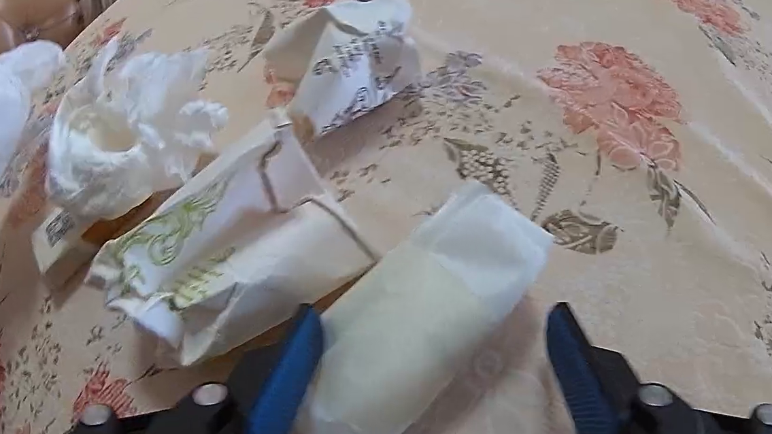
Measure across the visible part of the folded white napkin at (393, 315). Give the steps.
True size ≈ 3.8 cm
Edges: (357, 283), (459, 372)
Apparent size = √((459 - 357)² + (372 - 283)²) = 135 px
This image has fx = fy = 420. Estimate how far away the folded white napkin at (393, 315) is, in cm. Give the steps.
Depth = focal length × true size / apparent size = 420 × 3.8 / 135 = 11.8 cm
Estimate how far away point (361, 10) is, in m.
0.168
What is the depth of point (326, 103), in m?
0.163
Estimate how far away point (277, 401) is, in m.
0.077
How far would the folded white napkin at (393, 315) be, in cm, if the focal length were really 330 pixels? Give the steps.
Depth = focal length × true size / apparent size = 330 × 3.8 / 135 = 9.3 cm
